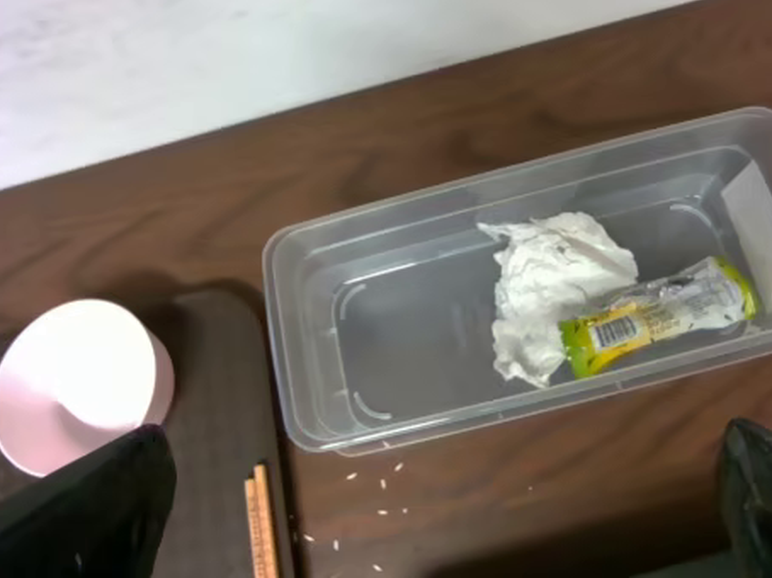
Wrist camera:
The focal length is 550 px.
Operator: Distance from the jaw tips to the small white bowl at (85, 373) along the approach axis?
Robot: About 268 millimetres.
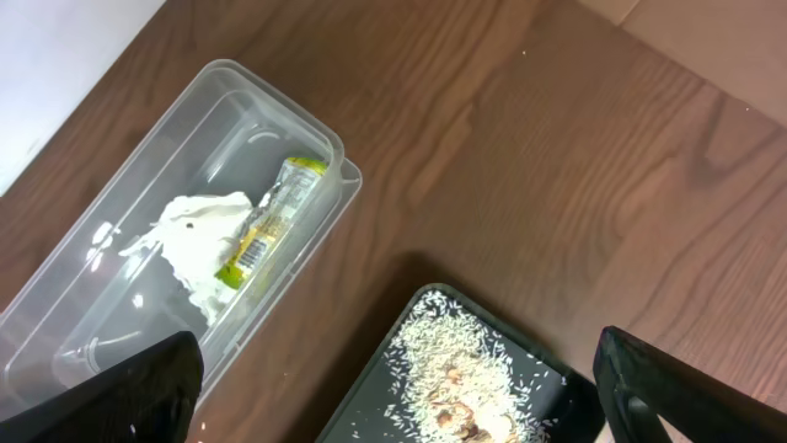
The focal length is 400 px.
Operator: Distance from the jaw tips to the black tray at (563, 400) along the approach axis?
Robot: About 190 millimetres.
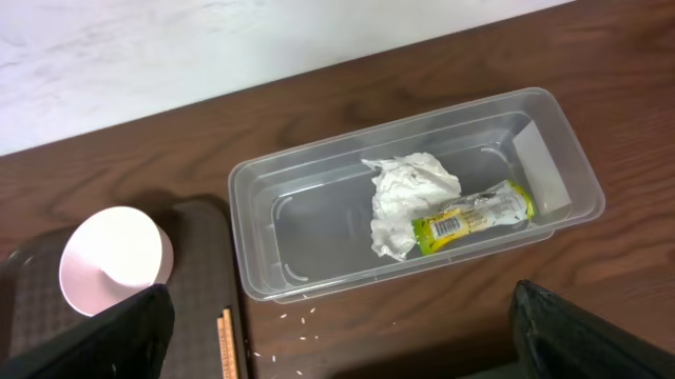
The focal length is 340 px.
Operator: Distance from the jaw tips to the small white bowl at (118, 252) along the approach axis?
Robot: About 268 millimetres.
